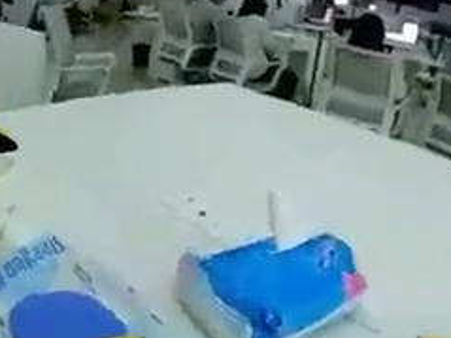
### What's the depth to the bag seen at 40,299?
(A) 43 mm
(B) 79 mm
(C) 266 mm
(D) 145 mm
C

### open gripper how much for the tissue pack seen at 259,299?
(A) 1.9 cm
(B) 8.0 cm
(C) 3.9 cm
B

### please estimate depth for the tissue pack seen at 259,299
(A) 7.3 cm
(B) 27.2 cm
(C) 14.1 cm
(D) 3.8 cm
B

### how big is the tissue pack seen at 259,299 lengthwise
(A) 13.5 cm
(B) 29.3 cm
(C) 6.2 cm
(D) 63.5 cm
A

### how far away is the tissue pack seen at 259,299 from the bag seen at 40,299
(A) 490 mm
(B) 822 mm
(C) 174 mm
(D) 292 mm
C

